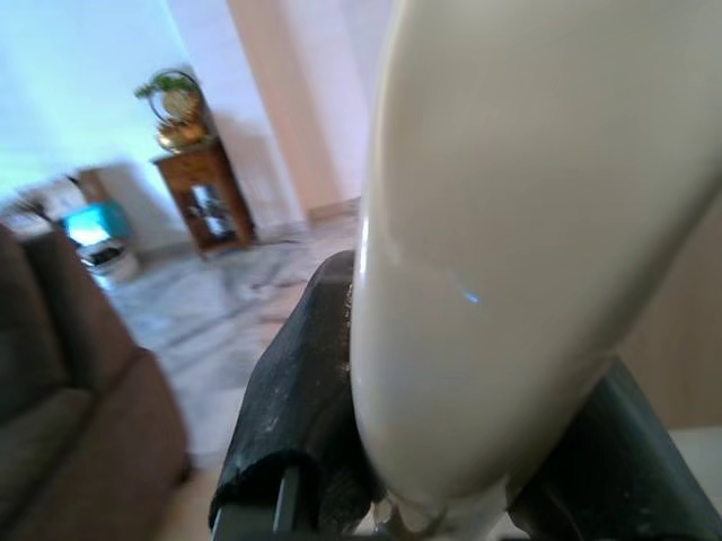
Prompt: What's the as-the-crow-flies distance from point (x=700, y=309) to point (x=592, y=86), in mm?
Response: Around 1052 millimeters, point to point.

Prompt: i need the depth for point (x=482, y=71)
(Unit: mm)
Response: Close to 55 millimeters.

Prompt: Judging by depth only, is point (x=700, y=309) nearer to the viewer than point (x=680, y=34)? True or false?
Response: false

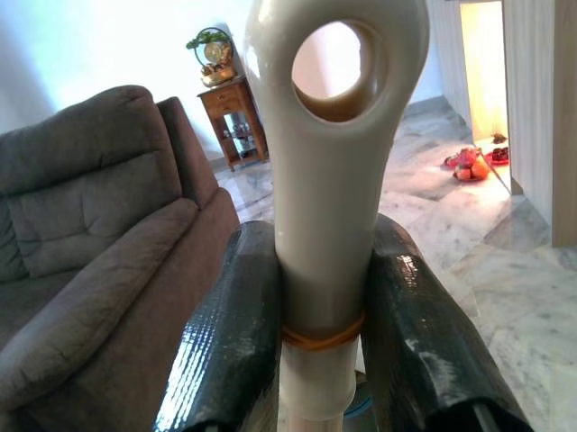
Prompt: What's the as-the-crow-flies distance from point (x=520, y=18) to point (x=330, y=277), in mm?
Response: Around 1377 millimeters, point to point.

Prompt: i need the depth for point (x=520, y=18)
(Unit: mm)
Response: Close to 1099 millimeters.

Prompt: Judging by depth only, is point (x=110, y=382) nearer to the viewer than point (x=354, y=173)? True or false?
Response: false

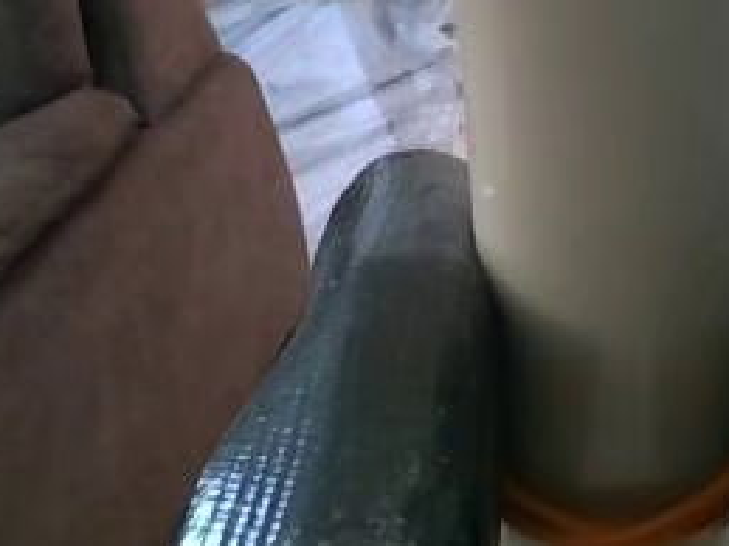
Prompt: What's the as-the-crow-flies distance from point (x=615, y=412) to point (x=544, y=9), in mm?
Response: Around 28 millimeters, point to point.

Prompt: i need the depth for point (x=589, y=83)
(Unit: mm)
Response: Close to 63 millimeters.

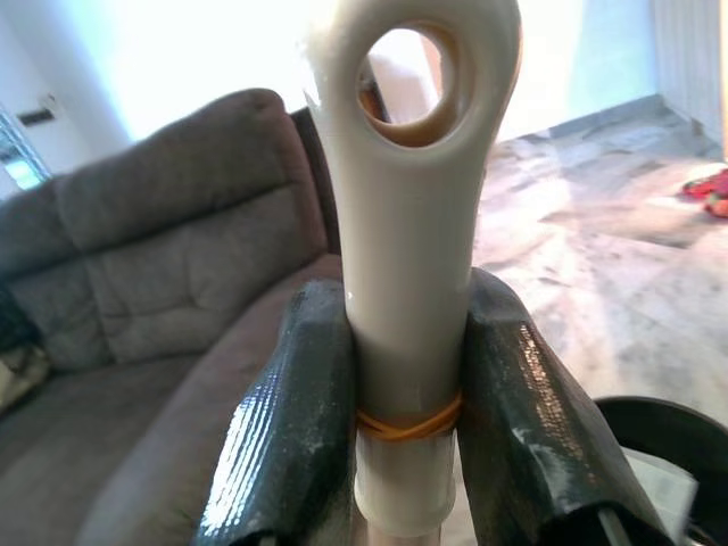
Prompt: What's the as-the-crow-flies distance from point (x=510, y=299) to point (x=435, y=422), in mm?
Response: Around 25 millimeters, point to point.

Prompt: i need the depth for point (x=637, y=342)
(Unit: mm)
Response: Close to 1127 millimeters.

